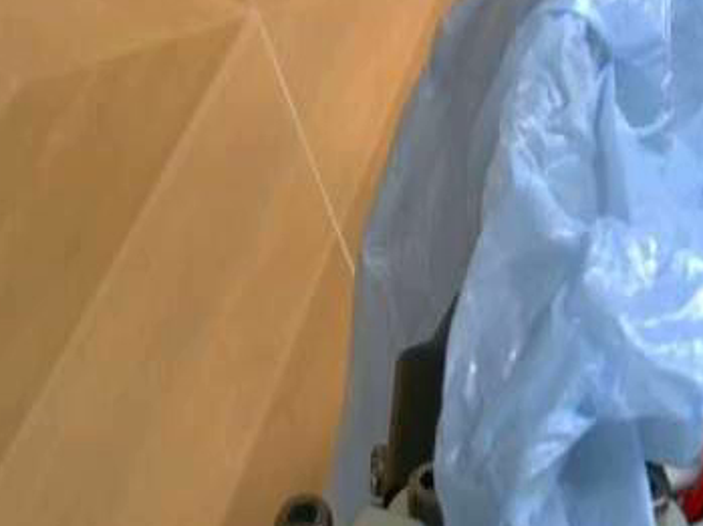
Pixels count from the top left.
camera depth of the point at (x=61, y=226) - 54.5 cm.
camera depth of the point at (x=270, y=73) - 62.0 cm.
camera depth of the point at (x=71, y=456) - 46.9 cm.
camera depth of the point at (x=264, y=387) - 49.2 cm.
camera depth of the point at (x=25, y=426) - 47.7 cm.
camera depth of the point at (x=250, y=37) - 63.6 cm.
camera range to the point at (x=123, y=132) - 58.6 cm.
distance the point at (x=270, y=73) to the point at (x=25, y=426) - 29.8 cm.
